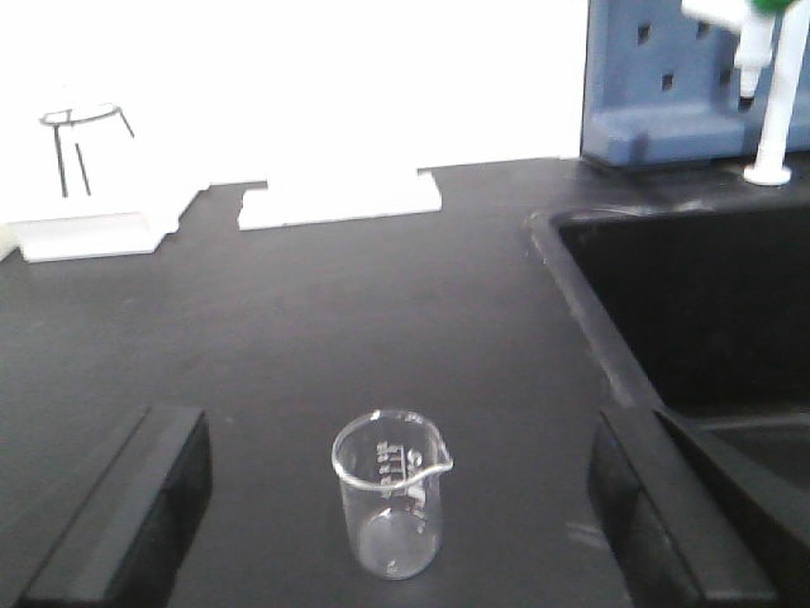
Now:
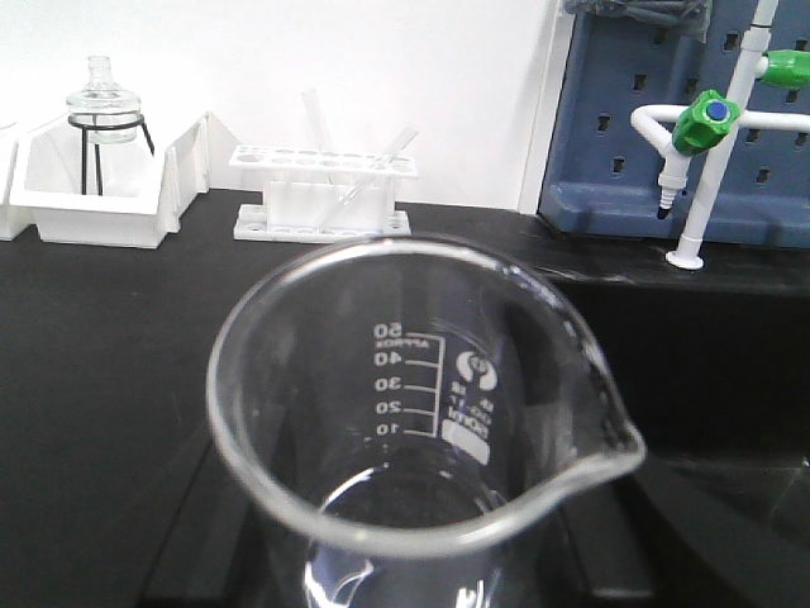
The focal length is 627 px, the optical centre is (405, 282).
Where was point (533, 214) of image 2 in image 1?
[576, 157]
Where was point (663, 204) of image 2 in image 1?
[744, 93]
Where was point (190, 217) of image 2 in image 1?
[190, 215]
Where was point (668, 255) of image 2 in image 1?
[746, 172]
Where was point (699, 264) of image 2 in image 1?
[784, 177]
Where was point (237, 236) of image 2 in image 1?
[242, 226]
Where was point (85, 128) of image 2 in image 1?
[57, 125]
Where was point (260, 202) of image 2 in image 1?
[265, 189]
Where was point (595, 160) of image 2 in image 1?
[640, 80]
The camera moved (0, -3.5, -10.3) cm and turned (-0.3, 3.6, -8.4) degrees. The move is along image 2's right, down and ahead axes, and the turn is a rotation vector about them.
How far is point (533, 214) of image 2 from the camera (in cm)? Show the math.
Match in image 1: (576, 157)
Lens distortion: small
With the camera's turn undone = (576, 157) rotated by (0.3, -3.6, 8.4) degrees = (551, 179)
Shift in y = 179 - 214 = -35 px
Pixels from centre = 179 - 282 = -103 px
Depth = (focal length · move down - pixels from centre · move ahead) / shift = (627 · (-3.5) - (-103) · (-10.3)) / (-35) = (-2194.5 - 1060.9) / (-35) = -3255.4 / (-35) = 93.0 cm
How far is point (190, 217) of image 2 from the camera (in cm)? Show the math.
Match in image 1: (190, 215)
Lens distortion: small
With the camera's turn undone = (190, 215) rotated by (0.3, -3.6, 8.4) degrees = (158, 176)
Shift in y = 176 - 217 = -41 px
Pixels from centre = 176 - 282 = -106 px
Depth = (focal length · move down - pixels from centre · move ahead) / shift = (627 · (-3.5) - (-106) · (-10.3)) / (-41) = (-2194.5 - 1091.8) / (-41) = -3286.3 / (-41) = 80.2 cm
